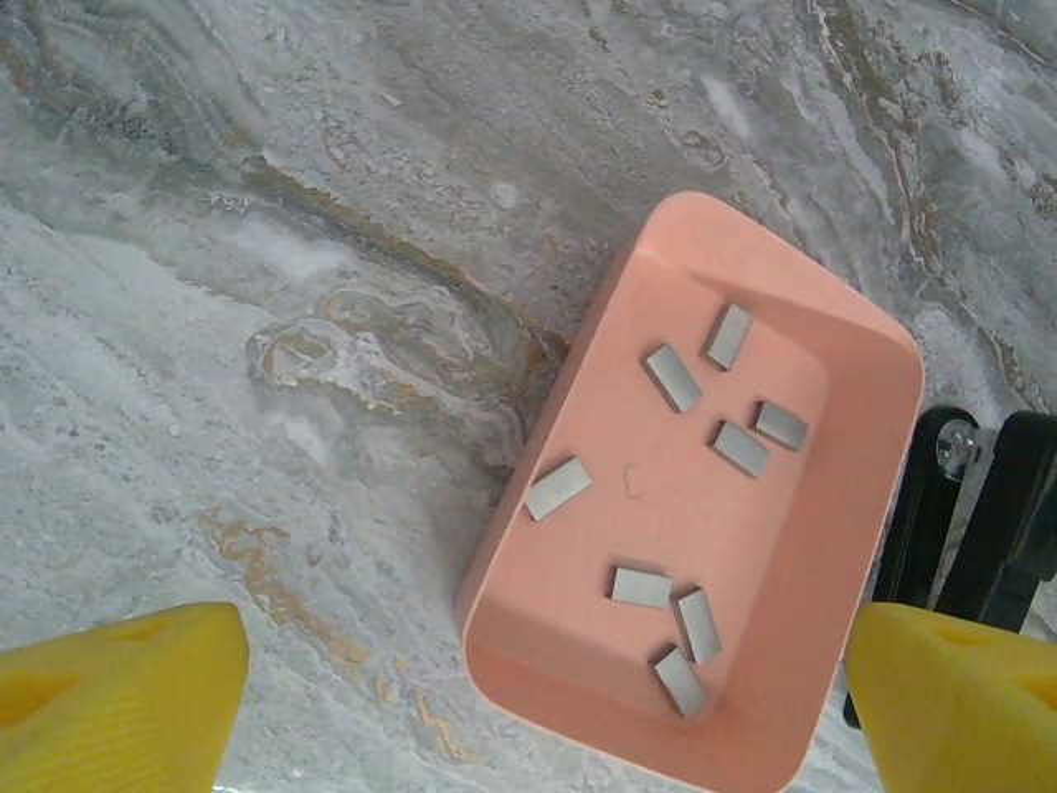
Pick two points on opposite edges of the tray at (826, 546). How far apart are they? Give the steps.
Actual span ≈ 18.3 cm
Edge pixels: (598, 748), (820, 267)
Span in the image = √((820 − 598)² + (748 − 267)²) = 530 px
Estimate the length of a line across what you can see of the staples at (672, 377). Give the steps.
Actual span ≈ 2.6 cm
Edge pixels: (655, 352), (691, 405)
Span in the image = √((691 − 655)² + (405 − 352)²) = 64 px
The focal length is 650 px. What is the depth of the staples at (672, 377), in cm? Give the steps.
Depth = focal length × actual span / span in the image = 650 × 2.6 / 64 = 26.4 cm
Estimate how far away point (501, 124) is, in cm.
24.8
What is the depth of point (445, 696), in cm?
22.4
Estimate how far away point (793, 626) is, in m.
0.245
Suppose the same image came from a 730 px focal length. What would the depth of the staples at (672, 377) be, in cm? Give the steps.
Depth = focal length × actual span / span in the image = 730 × 2.6 / 64 = 29.7 cm
